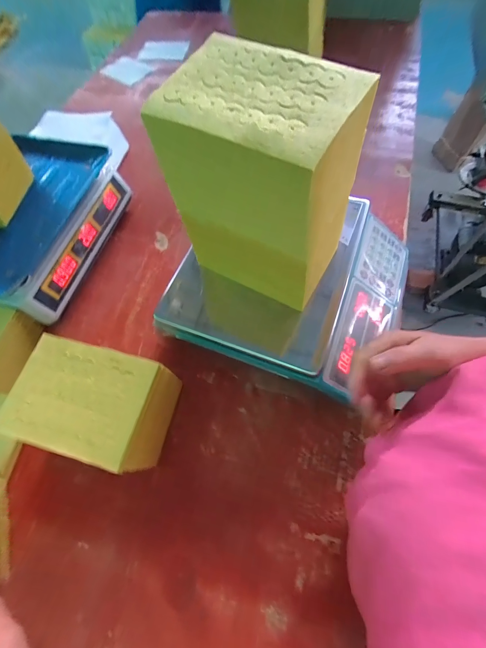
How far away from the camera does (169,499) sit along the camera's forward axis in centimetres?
39.5

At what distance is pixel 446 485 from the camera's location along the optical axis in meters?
0.202

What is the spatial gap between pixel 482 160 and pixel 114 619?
1.682m

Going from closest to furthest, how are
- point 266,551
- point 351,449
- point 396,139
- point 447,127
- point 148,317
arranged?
point 266,551, point 351,449, point 148,317, point 396,139, point 447,127

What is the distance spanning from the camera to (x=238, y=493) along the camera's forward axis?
0.391 metres

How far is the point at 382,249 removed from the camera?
0.469m

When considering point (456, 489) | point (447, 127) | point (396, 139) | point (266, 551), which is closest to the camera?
point (456, 489)

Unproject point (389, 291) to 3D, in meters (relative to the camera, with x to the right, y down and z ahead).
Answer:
(0.224, -0.050, 0.456)

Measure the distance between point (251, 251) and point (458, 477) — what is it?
26.3cm

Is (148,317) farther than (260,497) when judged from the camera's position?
Yes

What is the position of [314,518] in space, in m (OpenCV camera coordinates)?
(0.089, 0.244, 0.374)

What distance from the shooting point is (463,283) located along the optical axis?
1.097 m

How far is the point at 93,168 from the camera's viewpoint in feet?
1.714

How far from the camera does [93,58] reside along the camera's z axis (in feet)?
6.267

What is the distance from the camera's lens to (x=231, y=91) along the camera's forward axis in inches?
9.39

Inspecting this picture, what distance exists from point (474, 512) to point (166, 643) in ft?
1.197

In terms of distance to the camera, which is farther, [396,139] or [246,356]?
[396,139]

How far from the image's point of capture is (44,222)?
0.472 meters

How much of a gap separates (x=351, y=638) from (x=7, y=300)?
1.983 ft

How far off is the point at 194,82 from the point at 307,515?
1.565 ft

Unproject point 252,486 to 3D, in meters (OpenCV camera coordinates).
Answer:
(0.012, 0.214, 0.393)

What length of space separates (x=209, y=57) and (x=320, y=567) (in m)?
0.540

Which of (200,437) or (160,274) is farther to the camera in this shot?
(160,274)
